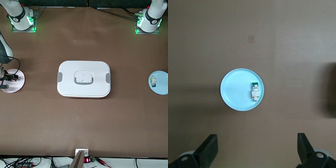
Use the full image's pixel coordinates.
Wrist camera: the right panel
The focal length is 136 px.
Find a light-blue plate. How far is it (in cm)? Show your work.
Pixel: (232, 96)
Edge pixels: (220, 89), (264, 89)
Span in the image = 264 − 220 = 44 px
Physical span ≈ 18.8 cm
Depth = focal length × physical span / span in the image = 136 × 18.8 / 44 = 58.1 cm
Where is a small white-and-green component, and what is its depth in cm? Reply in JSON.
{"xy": [254, 92], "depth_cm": 56.4}
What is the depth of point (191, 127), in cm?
61.7
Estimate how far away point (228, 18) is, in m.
0.548
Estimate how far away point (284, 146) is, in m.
0.642
